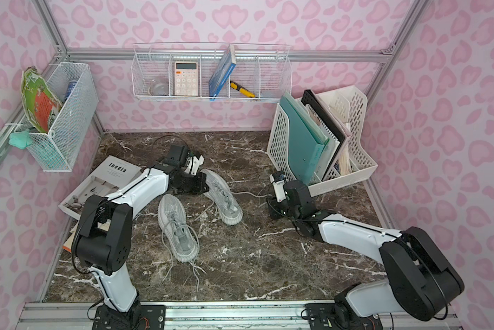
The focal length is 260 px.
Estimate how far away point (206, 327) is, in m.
0.739
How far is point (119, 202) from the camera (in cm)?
51.5
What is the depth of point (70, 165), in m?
0.813
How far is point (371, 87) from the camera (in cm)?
107.8
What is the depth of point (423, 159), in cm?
87.2
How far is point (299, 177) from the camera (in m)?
0.937
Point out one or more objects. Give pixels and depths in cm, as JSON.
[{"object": "white hardcover book", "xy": [114, 171], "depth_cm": 103.4}, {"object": "white wire side basket", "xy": [58, 150], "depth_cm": 74.5}, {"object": "yellow black utility knife", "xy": [245, 91], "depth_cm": 99.3}, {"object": "teal folder", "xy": [308, 141], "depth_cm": 78.5}, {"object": "clear glass bowl", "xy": [158, 89], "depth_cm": 95.8}, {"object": "black clipboard folder", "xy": [309, 98], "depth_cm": 91.0}]
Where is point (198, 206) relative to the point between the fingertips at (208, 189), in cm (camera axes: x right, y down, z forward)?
-3.9, 7.4, 6.0
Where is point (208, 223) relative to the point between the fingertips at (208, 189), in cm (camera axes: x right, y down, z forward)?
-0.3, 12.4, 1.7
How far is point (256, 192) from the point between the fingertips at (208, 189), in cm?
20.9
